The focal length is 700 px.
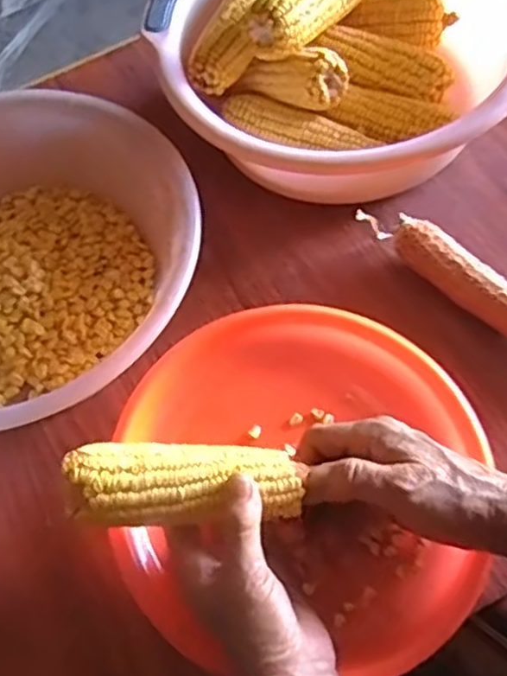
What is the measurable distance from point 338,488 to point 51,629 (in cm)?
20.5

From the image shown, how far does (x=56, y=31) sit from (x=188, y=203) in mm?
1136

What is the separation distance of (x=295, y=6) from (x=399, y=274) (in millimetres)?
213

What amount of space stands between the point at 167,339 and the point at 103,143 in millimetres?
165

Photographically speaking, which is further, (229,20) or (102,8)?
(102,8)

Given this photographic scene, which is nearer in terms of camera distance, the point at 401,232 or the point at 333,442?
the point at 333,442

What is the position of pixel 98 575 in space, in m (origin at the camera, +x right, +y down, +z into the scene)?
(-0.103, 0.155, 0.457)

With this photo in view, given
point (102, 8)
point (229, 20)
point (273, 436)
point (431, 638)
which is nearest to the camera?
point (431, 638)

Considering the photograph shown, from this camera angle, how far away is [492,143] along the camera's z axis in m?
0.597

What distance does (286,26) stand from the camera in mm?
504

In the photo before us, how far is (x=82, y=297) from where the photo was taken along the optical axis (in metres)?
0.522

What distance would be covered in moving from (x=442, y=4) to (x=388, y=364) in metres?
0.342

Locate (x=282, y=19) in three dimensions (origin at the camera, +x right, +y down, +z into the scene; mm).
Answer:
(21, -232, 502)

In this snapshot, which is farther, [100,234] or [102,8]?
[102,8]

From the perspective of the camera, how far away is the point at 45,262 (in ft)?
1.732

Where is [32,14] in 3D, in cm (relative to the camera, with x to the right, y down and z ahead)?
(-46.9, -68.6, 142.0)

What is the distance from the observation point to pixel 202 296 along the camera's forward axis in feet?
1.767

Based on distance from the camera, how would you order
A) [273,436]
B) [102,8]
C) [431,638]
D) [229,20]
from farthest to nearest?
1. [102,8]
2. [229,20]
3. [273,436]
4. [431,638]

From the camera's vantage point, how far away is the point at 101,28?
4.739ft

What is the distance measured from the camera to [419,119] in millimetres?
549

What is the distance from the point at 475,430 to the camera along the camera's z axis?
453 millimetres

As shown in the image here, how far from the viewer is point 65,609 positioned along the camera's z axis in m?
0.444

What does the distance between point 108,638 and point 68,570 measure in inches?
2.01
